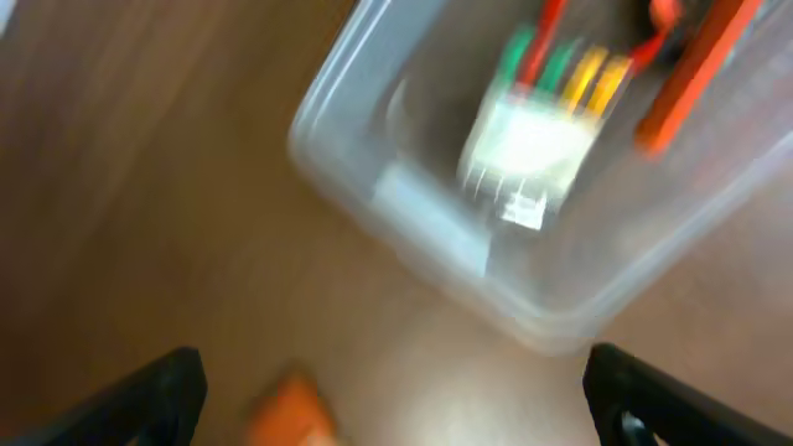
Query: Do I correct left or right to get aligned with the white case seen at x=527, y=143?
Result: right
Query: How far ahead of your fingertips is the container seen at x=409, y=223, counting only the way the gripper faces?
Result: 0.206 meters
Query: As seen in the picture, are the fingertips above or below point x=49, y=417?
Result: above
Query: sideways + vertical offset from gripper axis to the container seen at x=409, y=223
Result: 0.010 meters right / 0.063 meters down
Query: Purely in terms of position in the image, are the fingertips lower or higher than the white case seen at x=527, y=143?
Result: lower
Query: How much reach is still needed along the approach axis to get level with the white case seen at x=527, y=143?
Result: 0.163 meters
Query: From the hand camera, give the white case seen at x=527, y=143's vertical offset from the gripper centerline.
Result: 0.011 meters up
